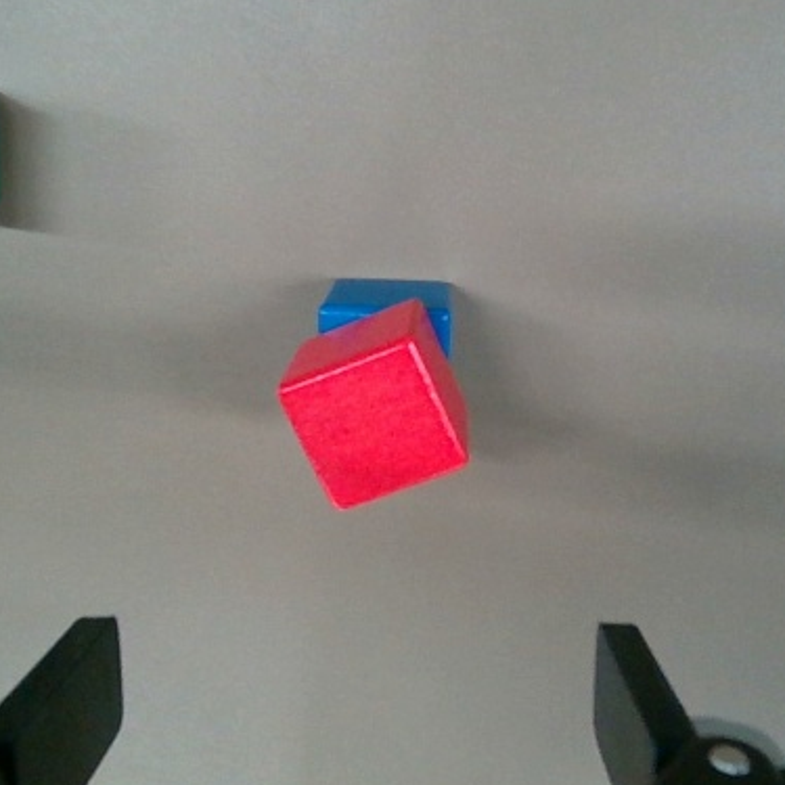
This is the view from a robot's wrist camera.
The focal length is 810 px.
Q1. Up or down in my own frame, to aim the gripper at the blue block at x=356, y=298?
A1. Up

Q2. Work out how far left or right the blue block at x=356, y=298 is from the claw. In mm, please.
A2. 12 mm to the left

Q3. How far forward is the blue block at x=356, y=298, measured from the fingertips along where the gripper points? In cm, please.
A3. Roughly 16.1 cm

